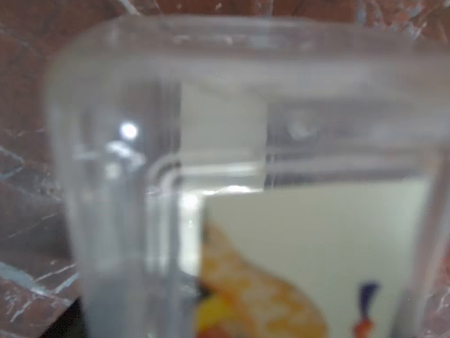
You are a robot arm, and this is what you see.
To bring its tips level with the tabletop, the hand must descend 0.7 inches.
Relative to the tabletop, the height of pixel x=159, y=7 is 0.0 inches.
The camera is 3.5 inches above the tabletop.
